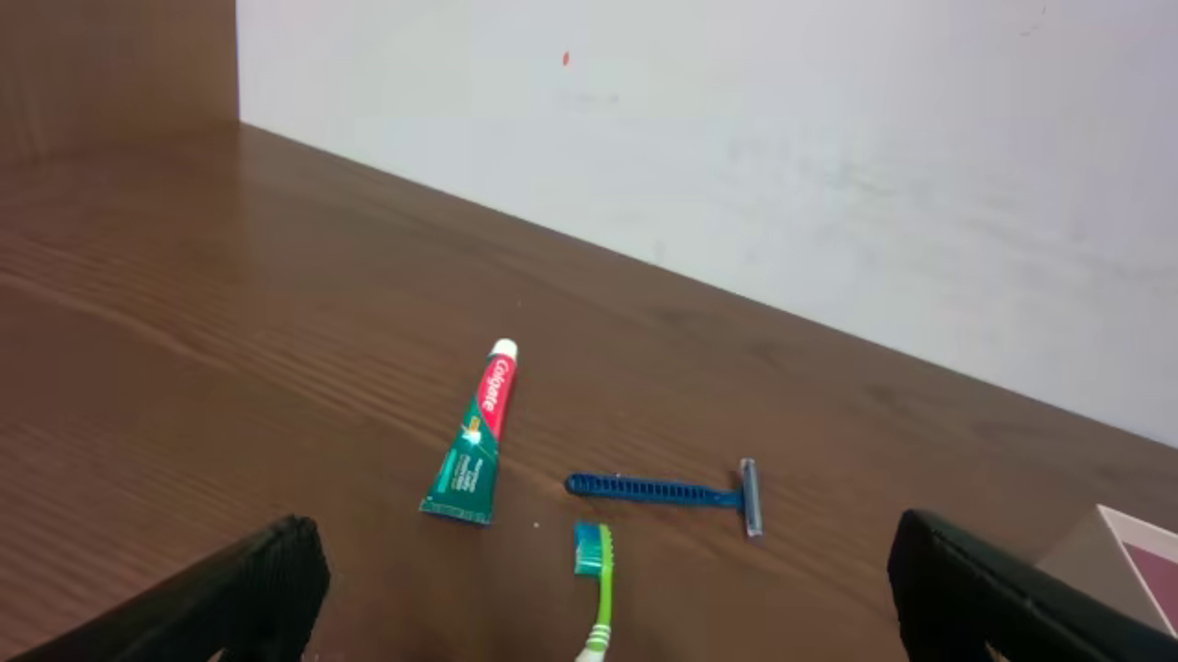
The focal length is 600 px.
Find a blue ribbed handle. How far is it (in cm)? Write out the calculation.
Pixel: (623, 488)
Edges: (566, 482), (743, 501)
Apparent size = sqrt((743 - 566)^2 + (501 - 482)^2) = 178 px
True size ≈ 10.7 cm
Distance from the camera = focal length * true size / apparent size = 600 * 10.7 / 178 = 36.1 cm
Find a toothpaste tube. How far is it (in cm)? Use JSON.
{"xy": [461, 497], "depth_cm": 29.7}
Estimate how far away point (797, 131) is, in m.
0.534
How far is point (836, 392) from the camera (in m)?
0.500
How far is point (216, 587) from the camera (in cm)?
7.0
